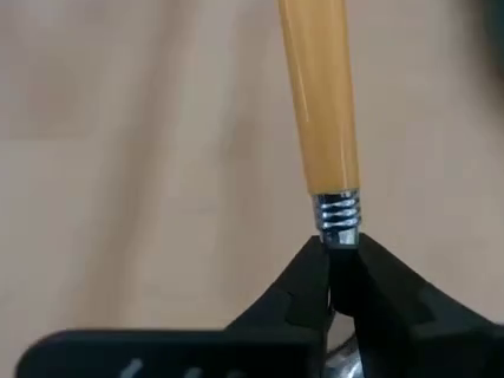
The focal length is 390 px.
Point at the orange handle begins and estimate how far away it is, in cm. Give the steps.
Pixel: (320, 100)
Opposite edges: (292, 83), (351, 78)
Size in the image = √((351 - 292)² + (83 - 78)²) = 59 px
Actual size ≈ 1.4 cm
Distance = focal length × actual size / size in the image = 390 × 1.4 / 59 = 9.3 cm
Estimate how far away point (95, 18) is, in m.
0.243
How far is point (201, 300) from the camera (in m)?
0.167
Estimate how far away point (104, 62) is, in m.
0.228
